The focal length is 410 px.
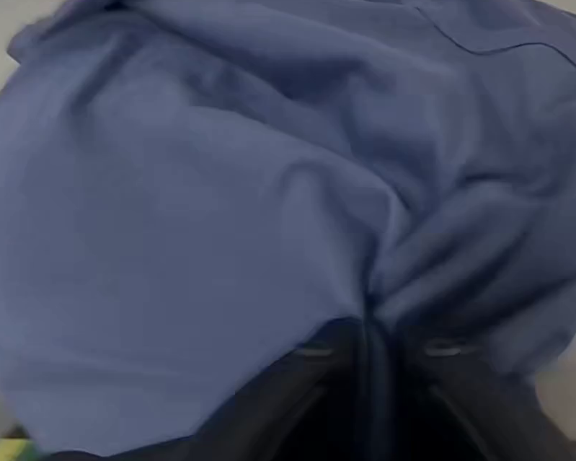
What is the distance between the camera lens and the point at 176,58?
0.665ft

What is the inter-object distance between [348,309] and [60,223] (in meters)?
0.13

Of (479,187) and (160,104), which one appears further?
(160,104)

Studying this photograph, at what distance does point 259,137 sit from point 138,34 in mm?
123

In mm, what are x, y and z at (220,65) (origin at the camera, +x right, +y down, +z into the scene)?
(-36, -81, 195)

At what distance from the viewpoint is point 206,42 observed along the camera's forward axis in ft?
0.65

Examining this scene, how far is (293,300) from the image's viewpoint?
5.14 inches

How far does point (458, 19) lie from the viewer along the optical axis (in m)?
0.17

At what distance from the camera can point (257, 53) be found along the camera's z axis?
0.18 metres

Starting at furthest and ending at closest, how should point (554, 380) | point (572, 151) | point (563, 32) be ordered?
1. point (563, 32)
2. point (572, 151)
3. point (554, 380)

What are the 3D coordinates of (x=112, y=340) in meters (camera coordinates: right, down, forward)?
(-0.062, 0.040, 0.138)

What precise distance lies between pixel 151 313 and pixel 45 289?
5.4 centimetres

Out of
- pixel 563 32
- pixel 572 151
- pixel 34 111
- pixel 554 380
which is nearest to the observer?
pixel 554 380

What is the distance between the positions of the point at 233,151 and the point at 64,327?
0.10m

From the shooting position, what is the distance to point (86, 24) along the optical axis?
0.753ft

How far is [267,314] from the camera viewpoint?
0.429ft

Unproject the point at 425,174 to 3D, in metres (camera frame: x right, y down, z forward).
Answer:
(0.049, -0.020, 0.140)

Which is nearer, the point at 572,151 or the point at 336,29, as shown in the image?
the point at 572,151

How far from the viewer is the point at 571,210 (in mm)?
119

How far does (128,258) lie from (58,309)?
1.44 inches

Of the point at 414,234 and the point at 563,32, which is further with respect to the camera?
the point at 563,32

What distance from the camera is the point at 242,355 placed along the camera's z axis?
12.7 centimetres

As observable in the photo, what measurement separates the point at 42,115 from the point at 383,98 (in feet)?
0.61
